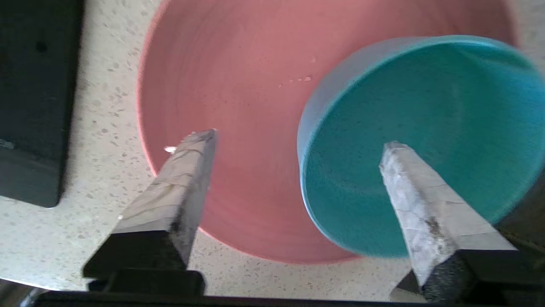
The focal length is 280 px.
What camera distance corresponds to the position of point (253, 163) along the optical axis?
0.191 meters

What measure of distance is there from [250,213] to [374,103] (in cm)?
11.0

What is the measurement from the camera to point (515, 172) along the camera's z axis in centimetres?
14.6

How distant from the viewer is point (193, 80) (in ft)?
0.513

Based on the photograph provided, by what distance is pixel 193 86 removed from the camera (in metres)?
0.158

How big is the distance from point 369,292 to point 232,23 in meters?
0.268

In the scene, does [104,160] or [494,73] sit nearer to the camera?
[494,73]

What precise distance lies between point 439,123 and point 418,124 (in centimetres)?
1.3

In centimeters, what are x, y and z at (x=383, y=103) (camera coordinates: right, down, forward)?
(6.7, -3.2, 16.9)

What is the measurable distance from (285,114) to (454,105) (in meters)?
0.102

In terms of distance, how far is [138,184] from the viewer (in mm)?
205

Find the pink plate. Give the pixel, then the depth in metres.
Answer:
(238,85), 0.166 metres

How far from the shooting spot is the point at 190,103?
16.1 cm

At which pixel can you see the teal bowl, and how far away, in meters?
(426, 140), 0.178 meters

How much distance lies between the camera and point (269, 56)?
16.1 centimetres

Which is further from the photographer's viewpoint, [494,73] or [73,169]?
[73,169]

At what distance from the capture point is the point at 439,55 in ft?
0.496

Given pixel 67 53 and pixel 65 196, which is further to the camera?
pixel 65 196

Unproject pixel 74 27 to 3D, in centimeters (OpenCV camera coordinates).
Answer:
(-11.1, -7.2, 15.4)
